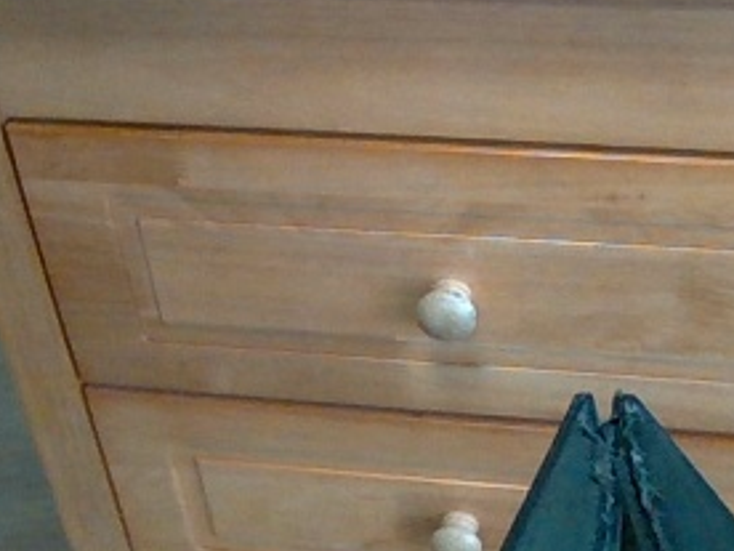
What depth would a depth sensor at the camera report for the drawer at (469, 286)? Report lengths in cm. Answer: Approximately 45.2 centimeters.
Compare the depth of pixel (493, 254) and pixel (1, 533). Which is farther? Answer: Pixel (1, 533).
pixel (214, 62) vs pixel (1, 302), which is further away Answer: Pixel (1, 302).
What's the straight distance from pixel (535, 142) over to the drawer at (469, 286)? Report lengths in cm. Answer: Approximately 7.6 centimeters.
Pixel (535, 142) is how far from the camera? Report lengths in cm. Answer: Approximately 40.5 centimeters.
Please report the distance between the lens and pixel (450, 235). Report lengths in cm. Answer: Approximately 43.8 centimeters.
Checking: how far is pixel (714, 395) from my camera right now? Report lengths in cm. Answer: Approximately 46.0 centimeters.
